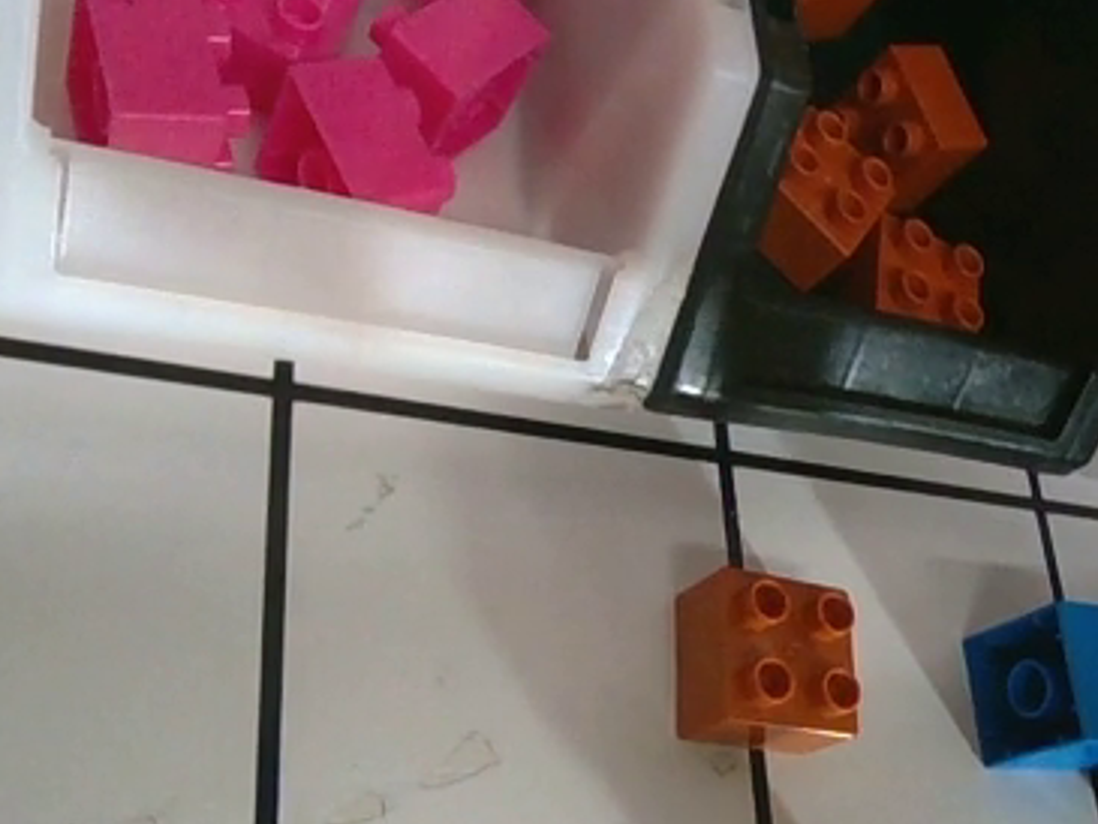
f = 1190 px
Operator: If a zoomed-in crop is centered on the blue brick @ <1078, 687> and I want it on the orange-brown brick @ <837, 190> instead, which way do I slide the crop, right or left?
Robot: left
Operator: In this frame rotated by 180 degrees, is the orange lego @ <762, 642> to the left or right of the blue brick @ <1078, 687>?
Robot: right
